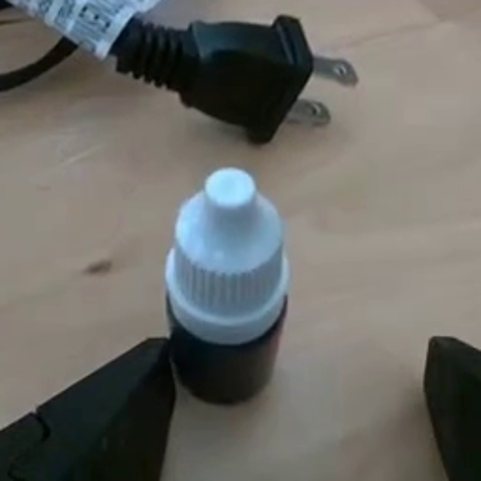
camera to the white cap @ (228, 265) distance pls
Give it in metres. It's roughly 0.078 m from the lens.
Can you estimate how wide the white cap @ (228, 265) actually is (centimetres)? It measures about 1.6 cm.
